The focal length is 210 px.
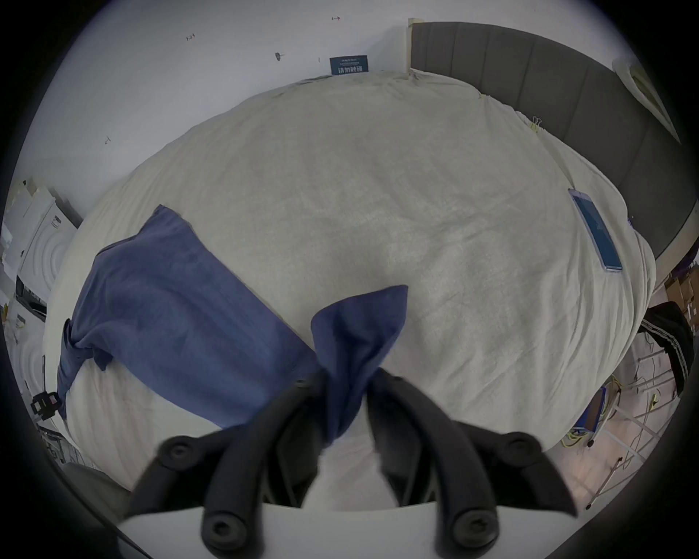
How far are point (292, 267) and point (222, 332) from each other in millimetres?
81

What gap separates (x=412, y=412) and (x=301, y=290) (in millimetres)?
120

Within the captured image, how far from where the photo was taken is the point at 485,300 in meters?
0.14

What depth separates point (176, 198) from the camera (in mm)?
244

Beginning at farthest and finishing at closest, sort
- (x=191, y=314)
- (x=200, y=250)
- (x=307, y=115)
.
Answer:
(x=307, y=115) > (x=200, y=250) > (x=191, y=314)

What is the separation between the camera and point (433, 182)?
20.2cm

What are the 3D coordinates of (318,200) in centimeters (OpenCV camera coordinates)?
(-3.2, -8.2, 20.1)

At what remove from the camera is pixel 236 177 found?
240 millimetres

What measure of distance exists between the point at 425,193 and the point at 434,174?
0.04m

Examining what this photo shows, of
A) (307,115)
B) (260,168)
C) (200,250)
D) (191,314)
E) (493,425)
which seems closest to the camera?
(493,425)

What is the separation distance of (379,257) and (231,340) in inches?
5.42

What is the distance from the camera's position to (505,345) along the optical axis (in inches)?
4.90

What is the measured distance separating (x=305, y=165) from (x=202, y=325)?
0.705 feet

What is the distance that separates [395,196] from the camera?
0.641 ft

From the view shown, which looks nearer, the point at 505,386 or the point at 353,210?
the point at 505,386

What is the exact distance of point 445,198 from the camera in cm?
19.0

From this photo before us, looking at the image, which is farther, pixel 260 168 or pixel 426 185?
pixel 260 168

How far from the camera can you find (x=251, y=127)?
0.34 meters

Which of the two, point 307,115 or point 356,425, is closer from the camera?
point 356,425

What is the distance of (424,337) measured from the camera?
13.5 cm

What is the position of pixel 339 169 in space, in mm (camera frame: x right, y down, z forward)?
(-12, -131, 222)

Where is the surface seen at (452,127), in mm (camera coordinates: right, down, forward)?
(173, -256, 259)

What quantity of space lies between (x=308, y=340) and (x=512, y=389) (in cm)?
16.0
